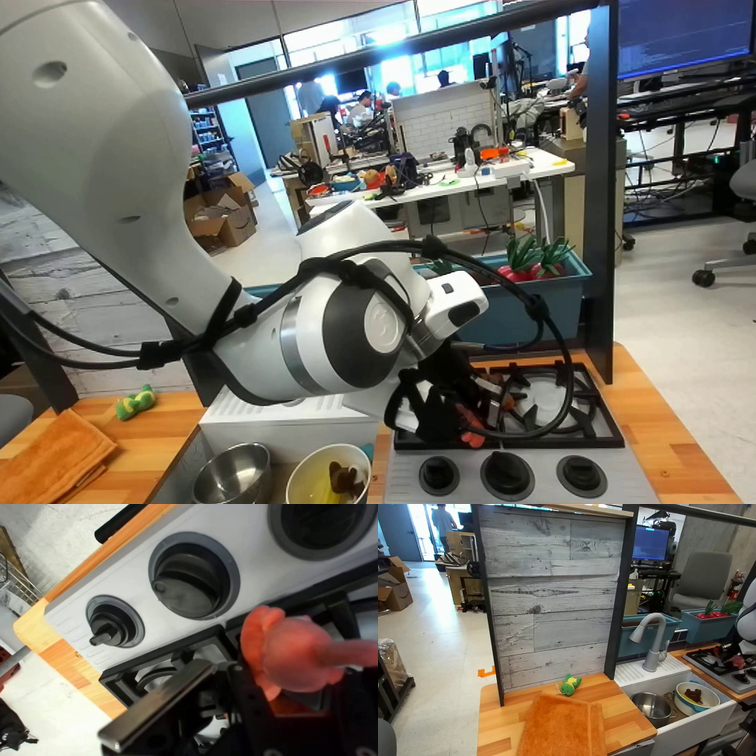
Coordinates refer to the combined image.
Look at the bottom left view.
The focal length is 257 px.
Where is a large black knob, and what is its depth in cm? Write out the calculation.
Location: (187, 588)
Endpoints: (163, 552), (217, 607)
Size in pixels = sqrt((217 - 163)**2 + (607 - 552)**2) = 77 px
True size ~ 4.5 cm
Distance = focal length * true size / size in pixels = 257 * 4.5 / 77 = 15.0 cm
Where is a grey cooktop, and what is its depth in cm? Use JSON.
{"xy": [254, 574], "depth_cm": 15.0}
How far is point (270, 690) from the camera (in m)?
0.127
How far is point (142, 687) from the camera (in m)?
0.218
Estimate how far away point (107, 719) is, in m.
1.432
